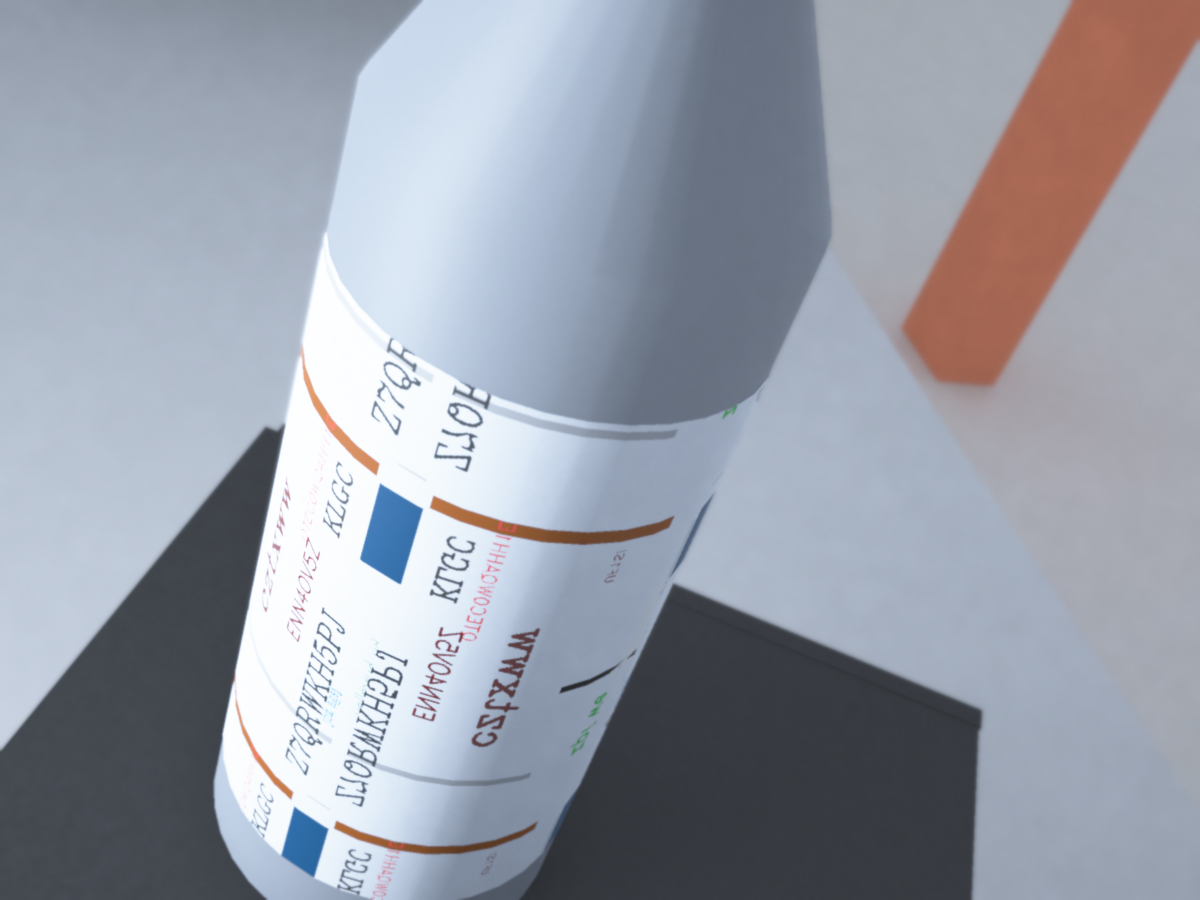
Of pixel column 263, row 206 and pixel column 1188, row 515, the more distant from the viewpoint is pixel column 1188, row 515.
From where the picture was taken, pixel column 774, row 29 is about 169 mm away.
The estimated depth of pixel column 741, row 68 from the camera is 167 mm.
The range from the camera to pixel column 20, row 822 is 257 mm.
The distance from the camera to pixel column 127, row 864 is 257 mm.
